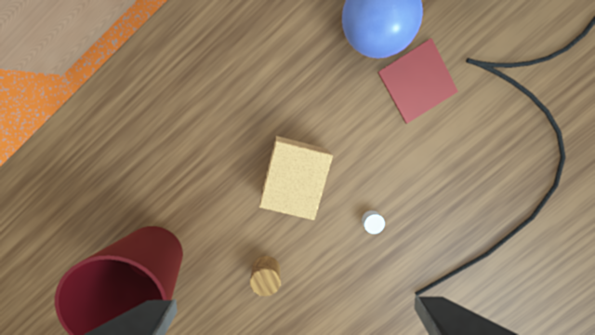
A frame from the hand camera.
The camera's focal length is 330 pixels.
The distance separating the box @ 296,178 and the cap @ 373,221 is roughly 102 millimetres.
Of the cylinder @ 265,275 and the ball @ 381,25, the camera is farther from the cylinder.
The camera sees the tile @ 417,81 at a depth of 330 millimetres.
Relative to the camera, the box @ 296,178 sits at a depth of 307 millimetres.
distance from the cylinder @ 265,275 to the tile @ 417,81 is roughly 246 millimetres
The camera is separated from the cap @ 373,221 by 348 millimetres.
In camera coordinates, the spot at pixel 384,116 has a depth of 339 millimetres.
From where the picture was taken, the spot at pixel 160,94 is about 322 millimetres away.
